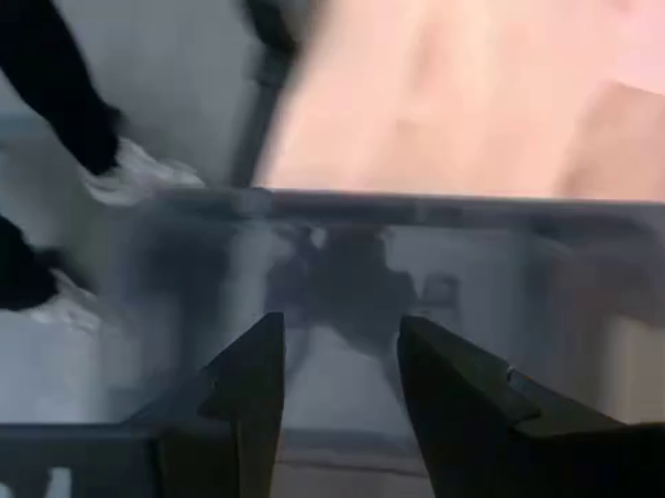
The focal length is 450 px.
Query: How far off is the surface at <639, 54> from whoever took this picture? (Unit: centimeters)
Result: 23.8
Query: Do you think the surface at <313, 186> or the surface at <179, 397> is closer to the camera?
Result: surface at <179, 397>
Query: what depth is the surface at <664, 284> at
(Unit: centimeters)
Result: 23.7
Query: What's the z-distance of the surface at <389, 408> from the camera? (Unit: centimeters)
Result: 24.3
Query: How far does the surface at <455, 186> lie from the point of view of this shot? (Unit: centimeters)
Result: 24.1
